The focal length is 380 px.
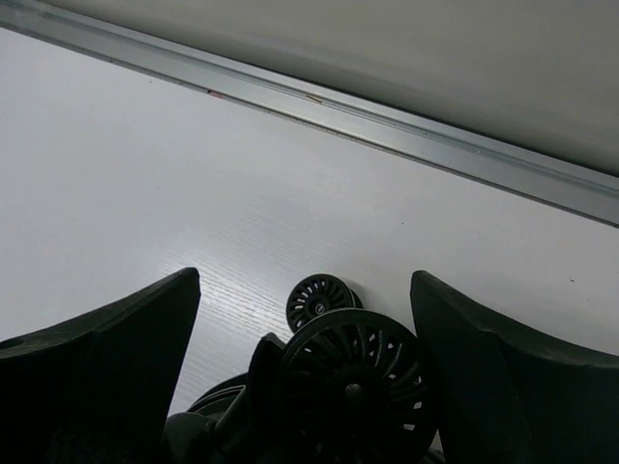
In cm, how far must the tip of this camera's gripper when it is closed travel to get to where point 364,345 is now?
4.7

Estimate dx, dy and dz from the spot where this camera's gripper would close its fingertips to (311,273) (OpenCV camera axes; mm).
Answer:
(7, 19, 178)

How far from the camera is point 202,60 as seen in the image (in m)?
0.394

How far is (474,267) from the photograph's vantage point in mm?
310

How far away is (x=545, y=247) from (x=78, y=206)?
16.47 inches

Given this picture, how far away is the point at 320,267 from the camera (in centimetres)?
32.7

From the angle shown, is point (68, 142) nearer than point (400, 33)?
No

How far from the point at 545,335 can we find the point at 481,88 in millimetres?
272

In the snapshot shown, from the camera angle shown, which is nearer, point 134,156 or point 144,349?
point 144,349

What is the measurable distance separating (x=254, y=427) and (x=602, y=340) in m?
0.295

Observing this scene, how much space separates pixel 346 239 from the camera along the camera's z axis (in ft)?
1.081

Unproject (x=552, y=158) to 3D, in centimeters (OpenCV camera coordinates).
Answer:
(21.6, -6.2, 34.1)

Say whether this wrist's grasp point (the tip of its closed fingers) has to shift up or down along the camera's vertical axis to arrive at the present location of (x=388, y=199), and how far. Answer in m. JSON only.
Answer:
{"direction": "up", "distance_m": 0.043}

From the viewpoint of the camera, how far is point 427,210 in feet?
1.070

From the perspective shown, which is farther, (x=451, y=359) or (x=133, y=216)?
(x=133, y=216)

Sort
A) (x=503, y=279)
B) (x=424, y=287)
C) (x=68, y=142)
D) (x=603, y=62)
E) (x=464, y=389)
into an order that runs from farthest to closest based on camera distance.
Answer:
1. (x=68, y=142)
2. (x=503, y=279)
3. (x=603, y=62)
4. (x=424, y=287)
5. (x=464, y=389)

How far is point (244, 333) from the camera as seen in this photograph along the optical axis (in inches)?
12.73

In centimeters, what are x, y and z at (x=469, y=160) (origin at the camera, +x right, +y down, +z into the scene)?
(13.8, -5.8, 33.5)

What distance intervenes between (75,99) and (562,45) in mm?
436

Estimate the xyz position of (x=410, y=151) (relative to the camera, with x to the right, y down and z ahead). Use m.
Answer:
(0.089, -0.068, 0.344)

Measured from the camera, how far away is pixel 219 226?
1.144ft

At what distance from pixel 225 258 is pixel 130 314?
0.801 ft

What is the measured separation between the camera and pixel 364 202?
13.20 inches

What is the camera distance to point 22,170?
1.289 ft

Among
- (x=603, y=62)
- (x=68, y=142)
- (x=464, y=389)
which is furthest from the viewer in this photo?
(x=68, y=142)

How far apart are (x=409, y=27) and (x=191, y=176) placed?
22.5 centimetres

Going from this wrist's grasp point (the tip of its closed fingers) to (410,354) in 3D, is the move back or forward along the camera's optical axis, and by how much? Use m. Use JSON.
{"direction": "back", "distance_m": 0.038}
